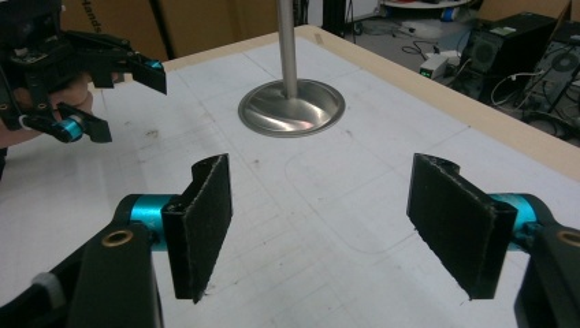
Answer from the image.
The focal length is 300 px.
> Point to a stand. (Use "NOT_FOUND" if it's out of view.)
x=290, y=103
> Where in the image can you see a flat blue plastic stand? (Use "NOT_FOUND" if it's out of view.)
NOT_FOUND
